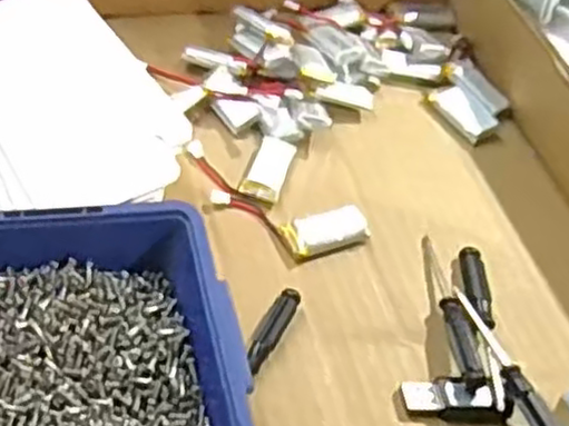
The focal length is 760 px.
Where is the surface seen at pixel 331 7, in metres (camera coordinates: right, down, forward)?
(0.027, -0.136, 0.519)

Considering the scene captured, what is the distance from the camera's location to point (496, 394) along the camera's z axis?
36.3 centimetres

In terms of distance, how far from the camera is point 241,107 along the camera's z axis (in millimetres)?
442

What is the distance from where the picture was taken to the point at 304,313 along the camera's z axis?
37.4cm

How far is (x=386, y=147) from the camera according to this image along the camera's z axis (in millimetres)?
462

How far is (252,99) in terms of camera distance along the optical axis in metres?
0.44

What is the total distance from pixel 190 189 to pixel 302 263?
6.9 centimetres

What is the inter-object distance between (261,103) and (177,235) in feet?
0.49

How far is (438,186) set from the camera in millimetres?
450

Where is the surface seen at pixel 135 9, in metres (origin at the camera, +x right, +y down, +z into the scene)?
(-0.097, -0.133, 0.485)

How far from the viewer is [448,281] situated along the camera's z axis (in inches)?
16.08

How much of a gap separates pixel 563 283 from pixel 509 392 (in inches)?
3.86

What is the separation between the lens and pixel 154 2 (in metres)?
0.49

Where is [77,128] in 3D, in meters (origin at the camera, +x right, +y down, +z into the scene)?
(-0.102, -0.042, 0.365)

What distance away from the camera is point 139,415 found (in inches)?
11.24
